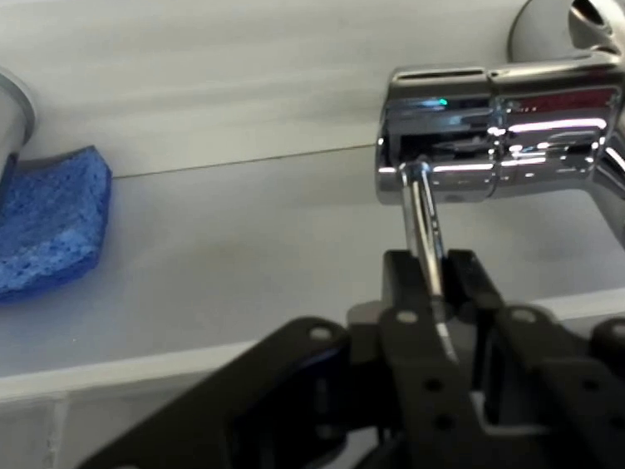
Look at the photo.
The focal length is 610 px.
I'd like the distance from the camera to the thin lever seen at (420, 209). It's about 189 mm away.
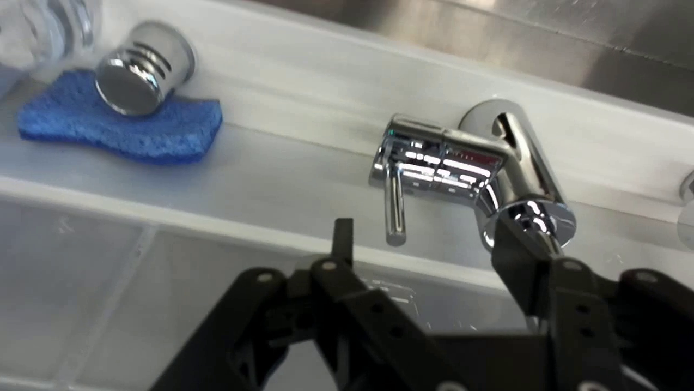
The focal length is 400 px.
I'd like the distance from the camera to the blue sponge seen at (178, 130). It's about 262 mm away.
